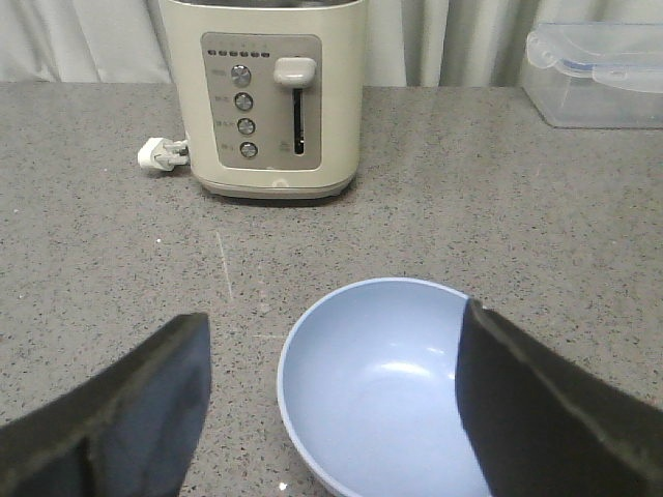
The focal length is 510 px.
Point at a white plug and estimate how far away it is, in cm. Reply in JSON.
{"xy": [161, 156], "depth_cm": 47.1}
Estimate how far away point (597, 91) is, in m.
0.533
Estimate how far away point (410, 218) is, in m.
0.443
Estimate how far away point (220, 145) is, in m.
0.405
